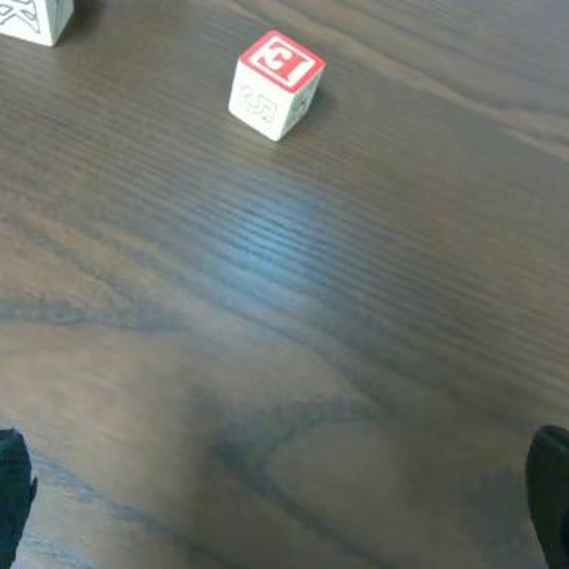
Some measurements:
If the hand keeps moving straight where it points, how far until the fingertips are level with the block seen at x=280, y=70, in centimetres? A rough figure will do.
17 cm from the fingertips.
